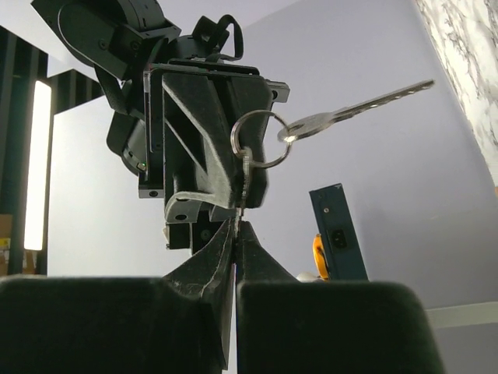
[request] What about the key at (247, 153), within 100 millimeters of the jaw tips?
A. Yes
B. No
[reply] A. Yes
